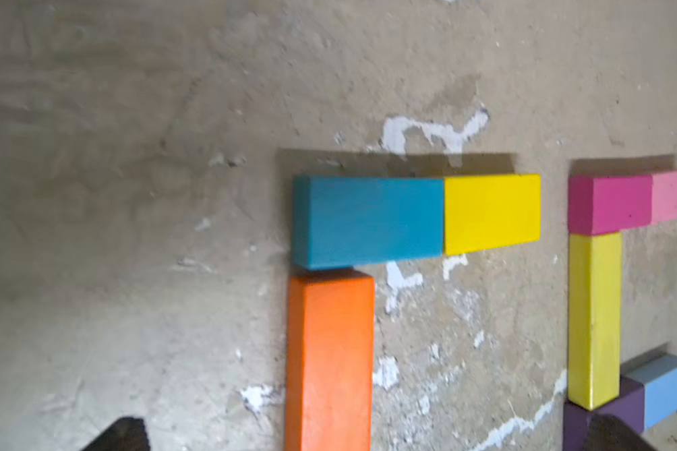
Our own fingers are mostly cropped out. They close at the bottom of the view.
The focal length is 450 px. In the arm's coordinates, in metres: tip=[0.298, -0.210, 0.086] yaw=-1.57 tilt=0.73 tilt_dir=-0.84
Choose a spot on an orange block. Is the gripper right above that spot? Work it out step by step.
Orange block: pixel (330, 299)
Where the gripper would land: (255, 341)
Gap right in the picture ≈ 0.022 m
Gap up in the picture ≈ 0.013 m
Picture right, in the arm's axes = (cos(yaw), sin(yaw)) = (cos(-1.57), sin(-1.57)) = (0.001, -1.000)
Picture up, in the arm's axes = (-sin(yaw), cos(yaw)) = (1.000, 0.001)
Move = gap right × picture right + gap up × picture up = 0.022 × (0.001, -1.000) + 0.013 × (1.000, 0.001) = (0.013, -0.022) m
New position = tip + move = (0.298, -0.210) + (0.013, -0.022) = (0.311, -0.232) m
Length of the move = √(0.013² + (-0.022)²) = 0.026 m
Lined up (within 0.02 m)? 0.026 ≥ 0.02, so no
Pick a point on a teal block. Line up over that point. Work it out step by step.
Teal block: pixel (361, 220)
Where the gripper would land: (255, 341)
Gap right in the picture ≈ 0.034 m
Gap up in the picture ≈ 0.038 m
Picture right, in the arm's axes = (cos(yaw), sin(yaw)) = (cos(-1.57), sin(-1.57)) = (0.001, -1.000)
Picture up, in the arm's axes = (-sin(yaw), cos(yaw)) = (1.000, 0.001)
Move = gap right × picture right + gap up × picture up = 0.034 × (0.001, -1.000) + 0.038 × (1.000, 0.001) = (0.038, -0.034) m
New position = tip + move = (0.298, -0.210) + (0.038, -0.034) = (0.336, -0.244) m
Length of the move = √(0.038² + (-0.034)²) = 0.051 m
Lined up already (within 0.02 m)? 0.051 ≥ 0.02, so no
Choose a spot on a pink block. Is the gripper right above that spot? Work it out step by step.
Pink block: pixel (609, 203)
Where the gripper would land: (255, 341)
Gap right in the picture ≈ 0.191 m
Gap up in the picture ≈ 0.040 m
Picture right, in the arm's axes = (cos(yaw), sin(yaw)) = (cos(-1.57), sin(-1.57)) = (0.001, -1.000)
Picture up, in the arm's axes = (-sin(yaw), cos(yaw)) = (1.000, 0.001)
Move = gap right × picture right + gap up × picture up = 0.191 × (0.001, -1.000) + 0.040 × (1.000, 0.001) = (0.040, -0.191) m
New position = tip + move = (0.298, -0.210) + (0.040, -0.191) = (0.338, -0.401) m
Length of the move = √(0.040² + (-0.191)²) = 0.195 m
Lined up (within 0.02 m)? 0.195 ≥ 0.02, so no
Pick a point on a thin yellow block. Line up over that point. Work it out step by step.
Thin yellow block: pixel (595, 251)
Where the gripper would land: (255, 341)
Gap right in the picture ≈ 0.182 m
Gap up in the picture ≈ 0.016 m
Picture right, in the arm's axes = (cos(yaw), sin(yaw)) = (cos(-1.57), sin(-1.57)) = (0.001, -1.000)
Picture up, in the arm's axes = (-sin(yaw), cos(yaw)) = (1.000, 0.001)
Move = gap right × picture right + gap up × picture up = 0.182 × (0.001, -1.000) + 0.016 × (1.000, 0.001) = (0.016, -0.182) m
New position = tip + move = (0.298, -0.210) + (0.016, -0.182) = (0.314, -0.392) m
Length of the move = √(0.016² + (-0.182)²) = 0.183 m
Lined up already (within 0.02 m)? 0.183 ≥ 0.02, so no
